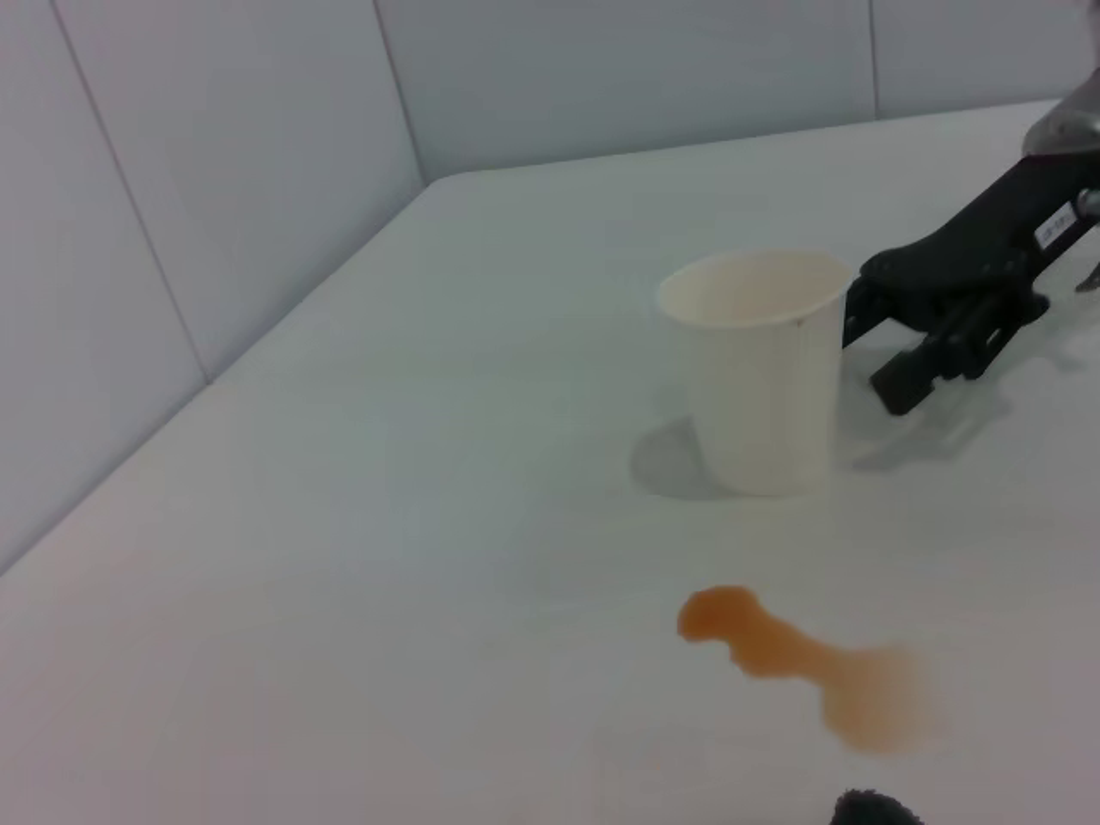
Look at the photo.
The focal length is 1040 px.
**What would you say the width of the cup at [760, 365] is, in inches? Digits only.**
2.2

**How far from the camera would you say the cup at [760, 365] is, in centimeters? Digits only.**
37.2

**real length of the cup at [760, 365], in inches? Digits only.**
3.8

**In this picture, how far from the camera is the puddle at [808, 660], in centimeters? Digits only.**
33.1

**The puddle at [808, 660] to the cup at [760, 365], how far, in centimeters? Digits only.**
10.4

